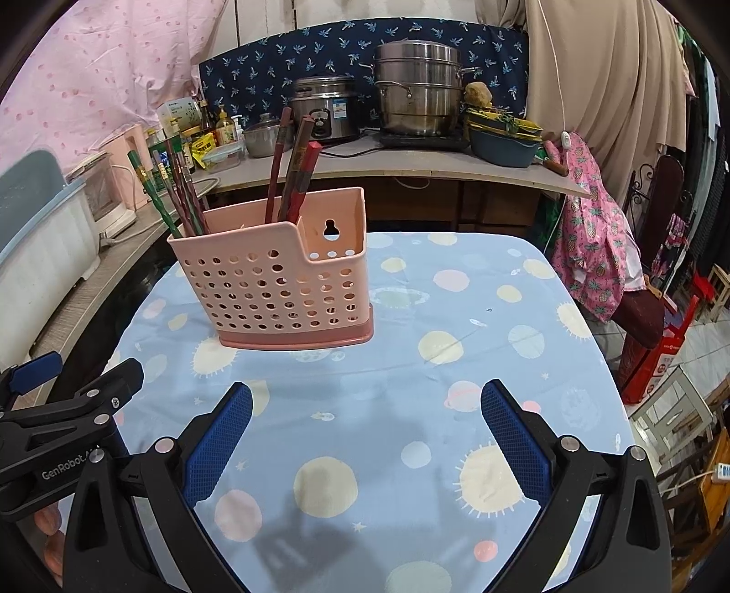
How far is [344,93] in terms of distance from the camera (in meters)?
0.76

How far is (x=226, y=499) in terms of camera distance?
0.18 m

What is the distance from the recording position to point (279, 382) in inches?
10.45

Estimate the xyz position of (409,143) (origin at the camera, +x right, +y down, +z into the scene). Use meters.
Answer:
(0.129, -0.497, 0.755)

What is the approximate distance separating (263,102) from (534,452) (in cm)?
141.9

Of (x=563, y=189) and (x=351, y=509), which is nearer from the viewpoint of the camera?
(x=351, y=509)

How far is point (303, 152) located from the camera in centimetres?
16.6

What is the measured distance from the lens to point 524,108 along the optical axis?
30.76 inches

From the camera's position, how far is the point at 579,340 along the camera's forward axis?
27.1cm

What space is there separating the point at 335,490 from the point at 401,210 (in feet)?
2.49

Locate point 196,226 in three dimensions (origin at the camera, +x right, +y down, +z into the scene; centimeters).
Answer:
(-17.9, -8.5, 25.1)

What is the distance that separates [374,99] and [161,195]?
2.961 ft

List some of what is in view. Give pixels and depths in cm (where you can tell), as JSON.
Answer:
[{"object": "red box", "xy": [657, 360]}, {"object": "rice cooker", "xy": [324, 109], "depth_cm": 76.1}, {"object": "blue planet-print cloth", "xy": [410, 346], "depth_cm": 28.9}, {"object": "pink perforated utensil holder", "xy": [278, 283], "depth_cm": 24.2}, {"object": "steel steamer pot", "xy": [420, 86], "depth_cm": 62.2}]

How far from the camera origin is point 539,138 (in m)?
0.60

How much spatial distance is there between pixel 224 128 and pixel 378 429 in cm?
119.7

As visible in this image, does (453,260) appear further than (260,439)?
Yes

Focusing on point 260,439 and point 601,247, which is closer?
point 260,439

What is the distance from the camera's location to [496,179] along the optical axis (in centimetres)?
62.0
